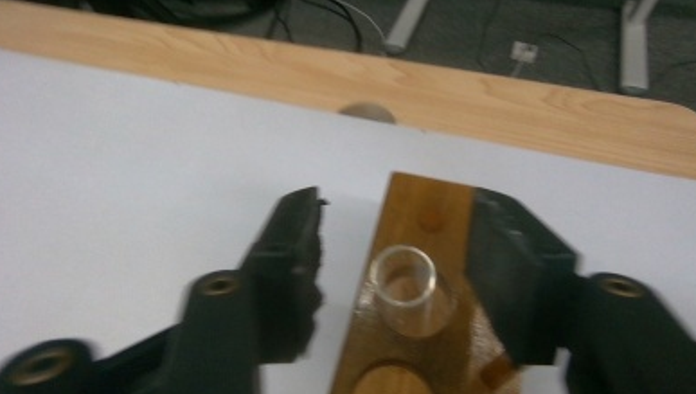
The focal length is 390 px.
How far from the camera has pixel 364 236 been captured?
225 millimetres

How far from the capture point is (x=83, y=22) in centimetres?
41.1

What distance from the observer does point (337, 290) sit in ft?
0.679

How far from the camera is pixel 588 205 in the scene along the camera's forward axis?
0.228 metres

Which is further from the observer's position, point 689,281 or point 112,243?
point 112,243

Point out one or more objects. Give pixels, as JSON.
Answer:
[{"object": "clear glass tube", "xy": [407, 285]}]

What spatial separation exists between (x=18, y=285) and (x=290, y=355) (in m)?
0.224

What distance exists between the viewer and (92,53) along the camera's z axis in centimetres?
37.8

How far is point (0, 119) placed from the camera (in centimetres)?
30.2

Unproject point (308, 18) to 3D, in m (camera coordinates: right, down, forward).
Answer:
(-0.150, -0.677, 1.488)

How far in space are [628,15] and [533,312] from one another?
5.562 ft

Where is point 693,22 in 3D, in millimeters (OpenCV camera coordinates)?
(1212, -612, 1346)

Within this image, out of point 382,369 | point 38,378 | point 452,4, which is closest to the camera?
point 38,378

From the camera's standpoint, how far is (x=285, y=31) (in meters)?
1.458

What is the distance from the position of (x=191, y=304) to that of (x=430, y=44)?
1442mm

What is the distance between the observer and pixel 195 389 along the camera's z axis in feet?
0.157

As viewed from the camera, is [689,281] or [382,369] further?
[689,281]

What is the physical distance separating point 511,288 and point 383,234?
0.055 m
